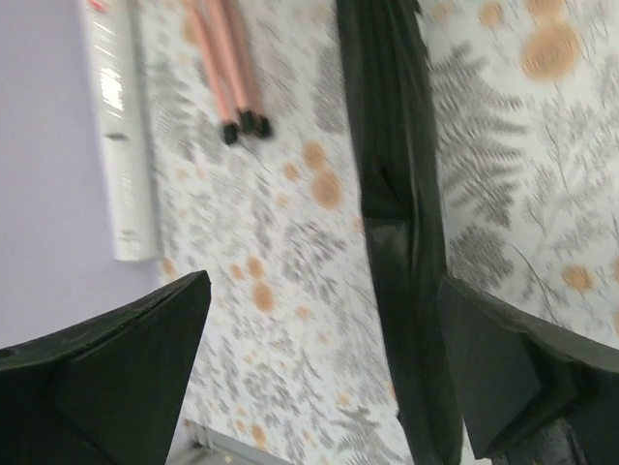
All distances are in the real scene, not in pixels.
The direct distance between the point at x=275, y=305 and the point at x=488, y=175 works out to 311 millimetres.
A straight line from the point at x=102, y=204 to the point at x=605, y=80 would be 652 millimetres long.
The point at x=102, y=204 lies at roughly 656 millimetres from the camera.
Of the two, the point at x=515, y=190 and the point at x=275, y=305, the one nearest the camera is the point at x=515, y=190.
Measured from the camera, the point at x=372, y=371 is 462 millimetres away.
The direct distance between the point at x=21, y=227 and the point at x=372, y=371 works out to 500 millimetres.
